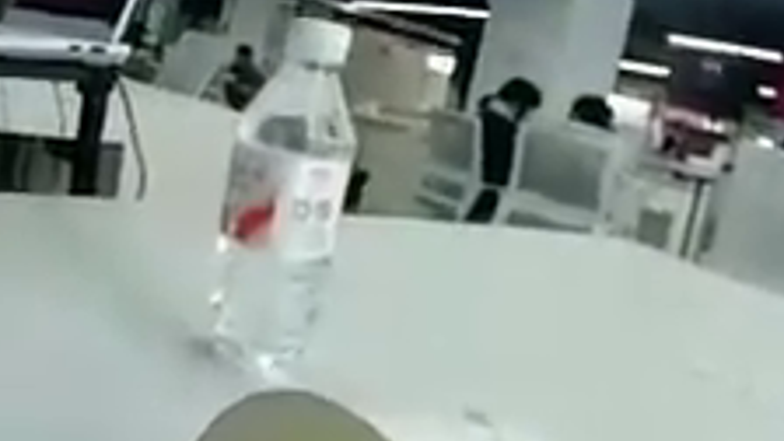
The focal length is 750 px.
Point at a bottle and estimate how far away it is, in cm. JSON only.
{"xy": [295, 127], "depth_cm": 34.9}
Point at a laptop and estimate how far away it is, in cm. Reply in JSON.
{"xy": [71, 12], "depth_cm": 70.9}
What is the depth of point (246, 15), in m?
5.28
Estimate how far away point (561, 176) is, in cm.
322.4
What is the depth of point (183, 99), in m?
2.33
